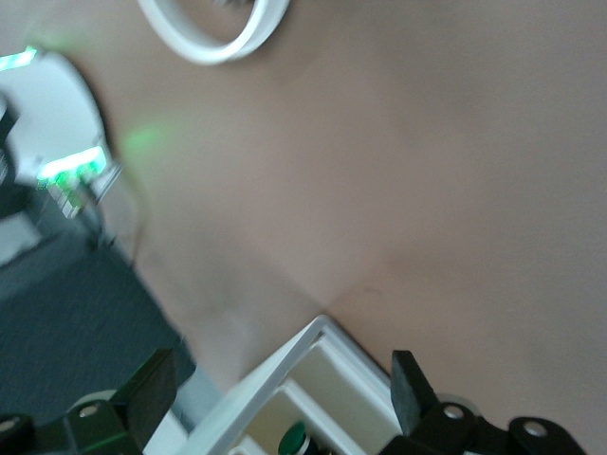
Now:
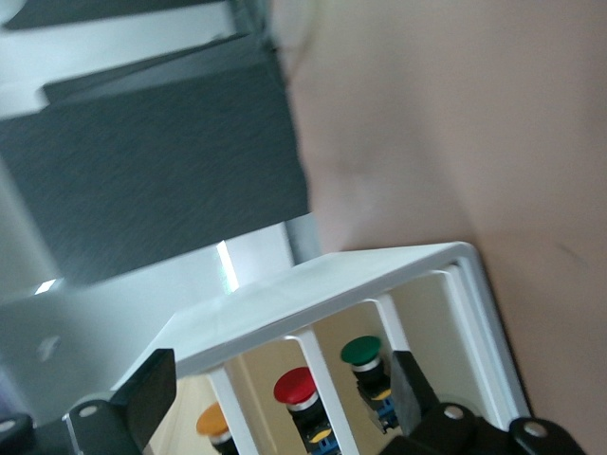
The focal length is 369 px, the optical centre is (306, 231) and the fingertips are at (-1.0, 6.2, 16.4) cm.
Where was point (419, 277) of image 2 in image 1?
[304, 356]
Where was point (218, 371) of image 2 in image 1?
out of view
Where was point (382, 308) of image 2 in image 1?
[290, 389]
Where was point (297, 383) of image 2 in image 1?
out of view
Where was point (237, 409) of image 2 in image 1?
out of view
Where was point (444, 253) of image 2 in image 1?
[310, 330]
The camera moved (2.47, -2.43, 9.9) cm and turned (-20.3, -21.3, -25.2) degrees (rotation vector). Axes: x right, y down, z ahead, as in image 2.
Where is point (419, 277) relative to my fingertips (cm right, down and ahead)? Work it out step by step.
Same point in image 1: (304, 356)
Lens distortion: small
Without the rotation = (304, 356) rotated by (20.3, 21.3, 25.2) degrees = (415, 244)
Shift in y = 244 - 277 = -33 px
Pixels from centre = 244 - 231 = 13 px
Depth = (focal length * move down - pixels from centre * move ahead) / shift = (369 * (-2.43) - 13 * 9.9) / (-33) = (-896.67 - 128.7) / (-33) = -1025.37 / (-33) = 31.1 cm
Right of the camera = (x - centre x) * depth / focal length = (419 - 306) * 31.1 / 369 = 9.5 cm
Down from the camera = (y - centre y) * depth / focal length = (277 - 231) * 31.1 / 369 = 3.9 cm
Offset = (right, down, depth) - fingertips = (9.5, 3.9, 31.1) - (-1.0, 6.2, 16.4) = (10.5, -2.3, 14.7) cm
Between the fingers? no
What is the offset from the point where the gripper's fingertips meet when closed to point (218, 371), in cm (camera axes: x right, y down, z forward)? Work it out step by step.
Same point in image 1: out of view, so can't triangulate
Depth ≈ 24.8 cm
Right of the camera = (x - centre x) * depth / focal length = (218 - 306) * 24.8 / 369 = -5.9 cm
Down from the camera = (y - centre y) * depth / focal length = (371 - 231) * 24.8 / 369 = 9.4 cm
Offset = (right, down, depth) - fingertips = (-5.9, 9.4, 24.8) - (-1.0, 6.2, 16.4) = (-4.9, 3.2, 8.4) cm
Between the fingers? no
